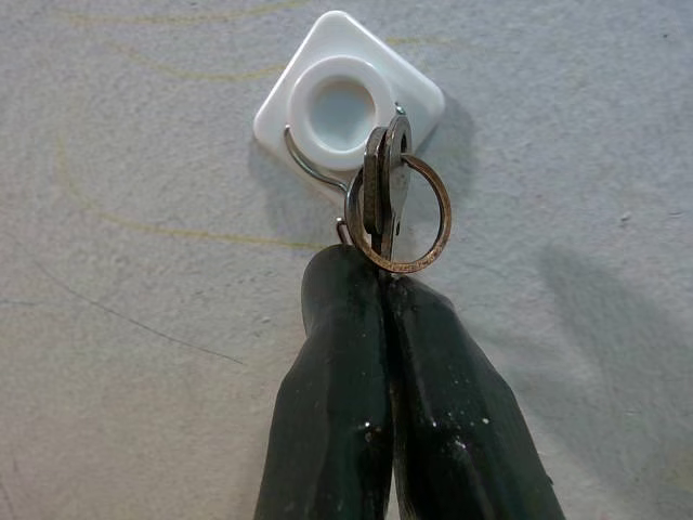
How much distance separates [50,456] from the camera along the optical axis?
0.611 ft

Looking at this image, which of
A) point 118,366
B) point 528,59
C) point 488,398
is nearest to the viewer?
point 488,398

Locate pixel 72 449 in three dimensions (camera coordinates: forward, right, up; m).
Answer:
(0.183, -0.116, -0.079)

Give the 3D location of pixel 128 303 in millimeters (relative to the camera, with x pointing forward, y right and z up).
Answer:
(160, -81, -16)

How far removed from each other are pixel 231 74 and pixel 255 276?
0.06 m

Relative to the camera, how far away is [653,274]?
128 millimetres

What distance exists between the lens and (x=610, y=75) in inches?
4.61

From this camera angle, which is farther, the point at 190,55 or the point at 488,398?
the point at 190,55

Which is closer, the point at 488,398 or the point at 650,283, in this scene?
the point at 488,398

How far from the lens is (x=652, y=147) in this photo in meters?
0.12

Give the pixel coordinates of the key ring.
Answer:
(417, 233)

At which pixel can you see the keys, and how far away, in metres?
(381, 195), 0.101 metres

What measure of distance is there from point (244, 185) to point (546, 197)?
3.62 inches

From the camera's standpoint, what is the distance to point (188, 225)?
149 millimetres

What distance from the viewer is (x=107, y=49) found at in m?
0.14

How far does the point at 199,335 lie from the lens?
0.16 m

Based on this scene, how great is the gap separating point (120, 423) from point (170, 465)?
0.03m

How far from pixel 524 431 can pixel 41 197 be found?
6.70 inches

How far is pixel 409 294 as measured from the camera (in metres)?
0.08
